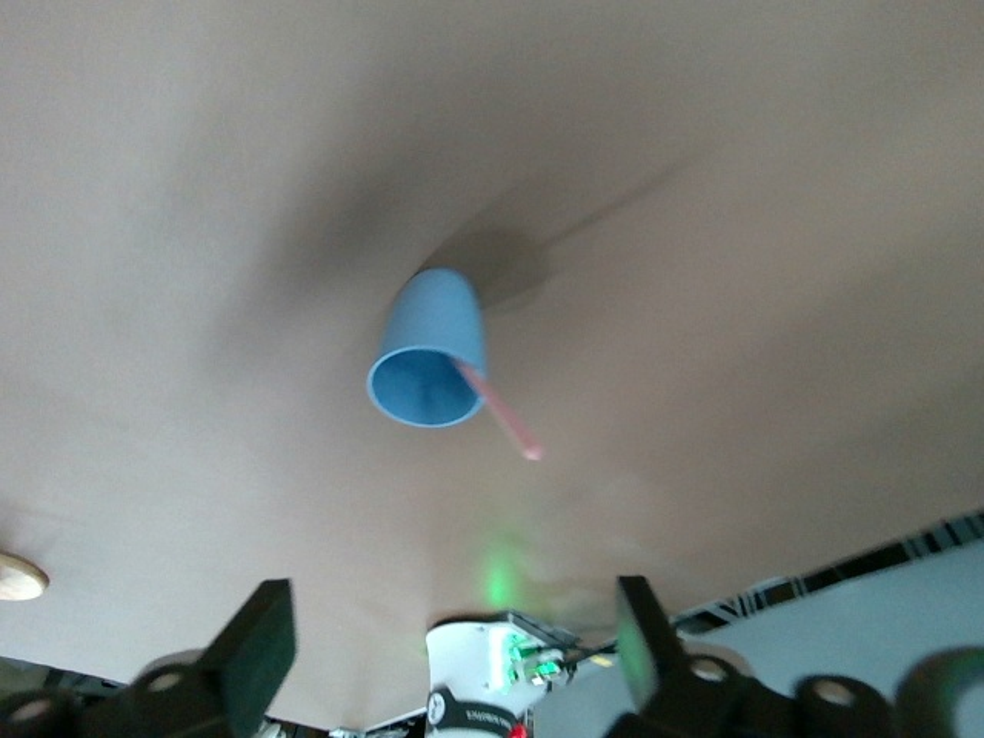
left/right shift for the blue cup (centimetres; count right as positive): -4.5
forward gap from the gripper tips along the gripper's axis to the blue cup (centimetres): 28.0
